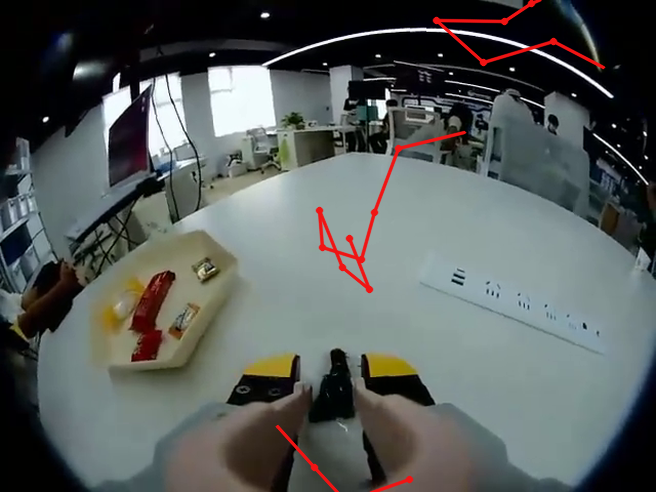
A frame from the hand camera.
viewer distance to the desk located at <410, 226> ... 29.5 centimetres
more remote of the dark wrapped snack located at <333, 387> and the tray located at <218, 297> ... the tray
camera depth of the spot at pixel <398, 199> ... 37.6 centimetres
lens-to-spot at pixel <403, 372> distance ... 8.1 centimetres
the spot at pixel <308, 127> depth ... 339.3 centimetres
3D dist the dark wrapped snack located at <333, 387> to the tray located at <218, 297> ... 12.1 centimetres
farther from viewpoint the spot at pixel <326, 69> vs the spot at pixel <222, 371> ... the spot at pixel <326, 69>
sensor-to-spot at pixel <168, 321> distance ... 16.2 centimetres
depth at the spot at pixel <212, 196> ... 302.3 centimetres
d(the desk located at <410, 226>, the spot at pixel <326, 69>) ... 665.1 centimetres
